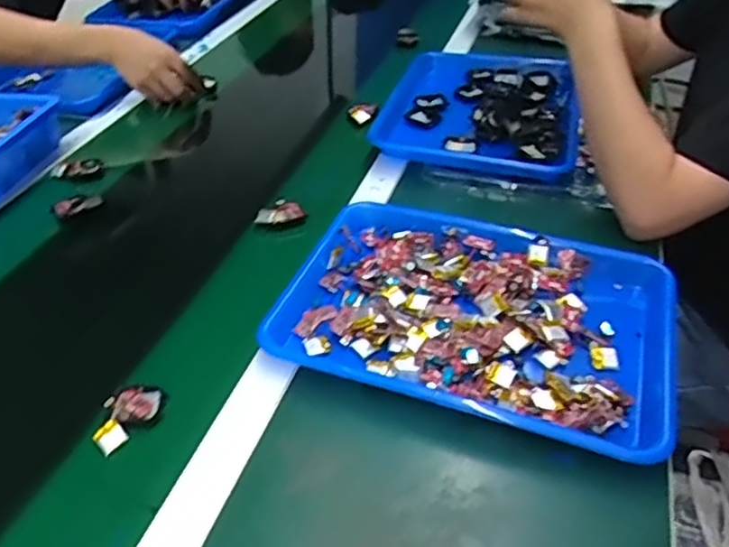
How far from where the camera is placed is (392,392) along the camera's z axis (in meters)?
0.520

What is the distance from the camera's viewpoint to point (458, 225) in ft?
2.285

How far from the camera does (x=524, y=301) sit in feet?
2.009

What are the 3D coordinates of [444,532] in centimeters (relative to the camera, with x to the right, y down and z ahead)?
(5.4, 17.6, 45.4)

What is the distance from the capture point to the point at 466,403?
1.648 ft

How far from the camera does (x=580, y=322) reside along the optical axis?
1.951ft

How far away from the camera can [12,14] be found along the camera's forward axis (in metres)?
0.927

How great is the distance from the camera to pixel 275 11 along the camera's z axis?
1743 millimetres

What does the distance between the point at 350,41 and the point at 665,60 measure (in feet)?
4.313

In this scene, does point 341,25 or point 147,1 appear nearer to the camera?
point 147,1

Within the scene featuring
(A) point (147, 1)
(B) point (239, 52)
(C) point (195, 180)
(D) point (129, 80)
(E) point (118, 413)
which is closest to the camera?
(E) point (118, 413)

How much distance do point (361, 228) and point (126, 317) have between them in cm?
116.7

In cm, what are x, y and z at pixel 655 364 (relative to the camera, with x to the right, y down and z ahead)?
(24.2, 7.6, 56.4)

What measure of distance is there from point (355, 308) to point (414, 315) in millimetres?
54

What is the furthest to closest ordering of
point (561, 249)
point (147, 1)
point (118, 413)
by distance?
point (147, 1) > point (561, 249) > point (118, 413)

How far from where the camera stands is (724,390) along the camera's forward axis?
826 mm

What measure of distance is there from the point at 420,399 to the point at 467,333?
0.295 feet

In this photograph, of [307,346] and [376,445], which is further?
[307,346]

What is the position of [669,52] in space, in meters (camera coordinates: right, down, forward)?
(0.450, -0.327, 1.003)

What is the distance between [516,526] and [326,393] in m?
0.171

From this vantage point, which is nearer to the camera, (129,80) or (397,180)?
(397,180)

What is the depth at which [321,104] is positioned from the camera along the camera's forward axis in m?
1.897

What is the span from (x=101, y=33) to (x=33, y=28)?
10.5 cm
